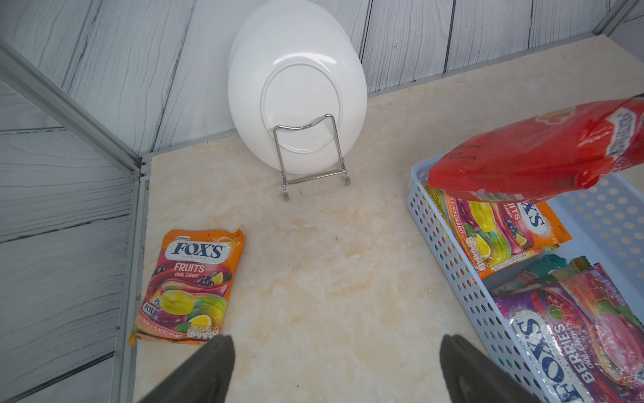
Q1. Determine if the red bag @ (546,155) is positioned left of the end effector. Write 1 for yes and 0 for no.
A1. 0

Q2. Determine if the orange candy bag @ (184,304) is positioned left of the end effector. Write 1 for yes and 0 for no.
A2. 1

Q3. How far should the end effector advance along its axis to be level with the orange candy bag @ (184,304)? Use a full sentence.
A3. Looking down the gripper's axis, the fingertips are behind the orange candy bag @ (184,304) by 162 mm.

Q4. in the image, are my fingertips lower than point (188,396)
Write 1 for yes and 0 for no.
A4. 0.

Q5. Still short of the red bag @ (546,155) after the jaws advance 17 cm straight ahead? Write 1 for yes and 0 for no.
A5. 0

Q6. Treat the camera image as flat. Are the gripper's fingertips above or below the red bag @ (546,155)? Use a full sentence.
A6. In the camera image, the gripper's fingertips are below the red bag @ (546,155).

